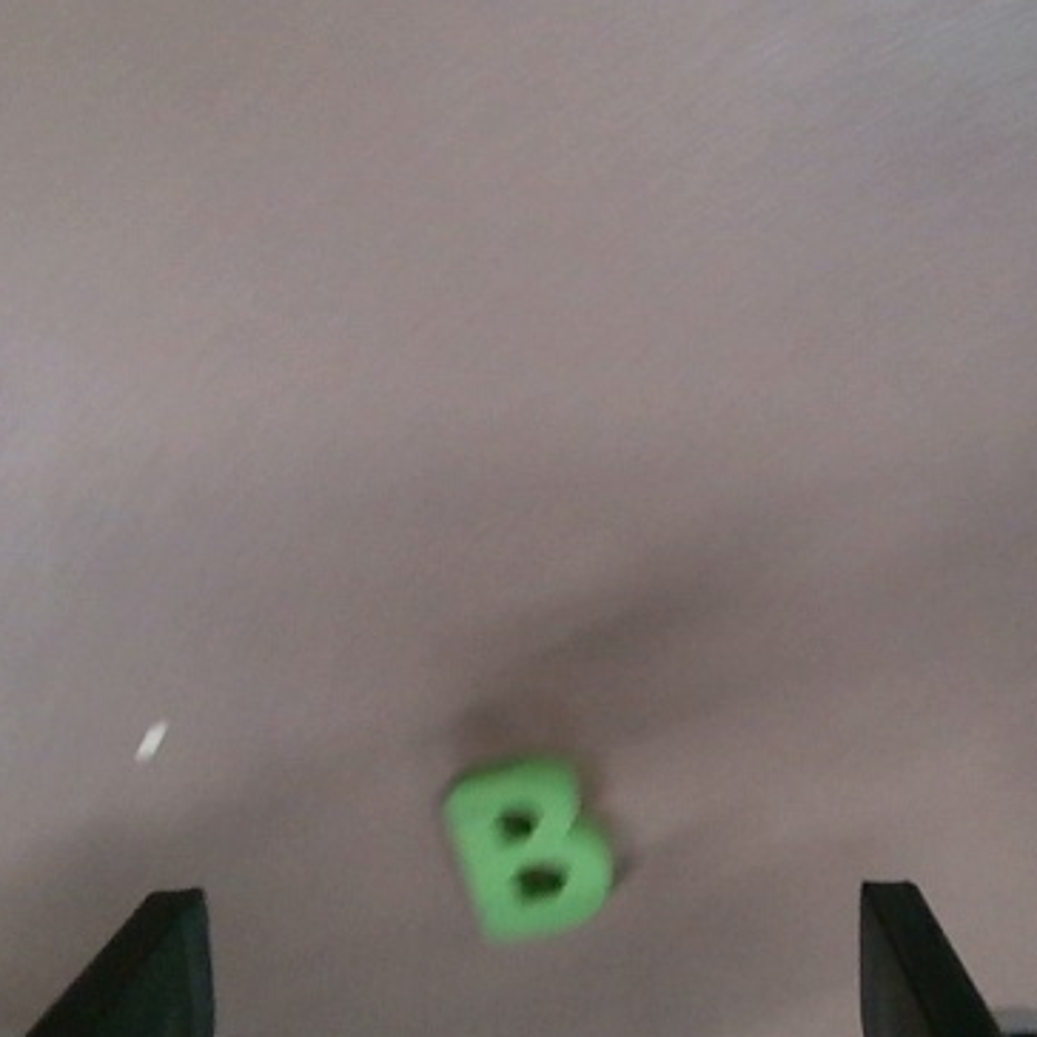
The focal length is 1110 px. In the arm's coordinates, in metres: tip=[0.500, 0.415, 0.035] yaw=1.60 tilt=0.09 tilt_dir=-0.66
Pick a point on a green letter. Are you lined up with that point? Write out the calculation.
Green letter: pixel (534, 861)
Going straight down, the gripper lands at: (554, 807)
Gap right in the picture ≈ -0.004 m
Gap up in the picture ≈ -0.011 m
Picture right, in the arm's axes = (cos(yaw), sin(yaw)) = (cos(1.60), sin(1.60)) = (-0.029, 1.000)
Picture up, in the arm's axes = (-sin(yaw), cos(yaw)) = (-1.000, -0.029)
Move = gap right × picture right + gap up × picture up = -0.004 × (-0.029, 1.000) + (-0.011) × (-1.000, -0.029) = (0.011, -0.004) m
Goal = tip + move = (0.500, 0.415) + (0.011, -0.004) = (0.511, 0.411) m
Length of the move = √(0.011² + (-0.004)²) = 0.012 m
Lined up (within 0.02 m)? 0.012 < 0.02, so yes
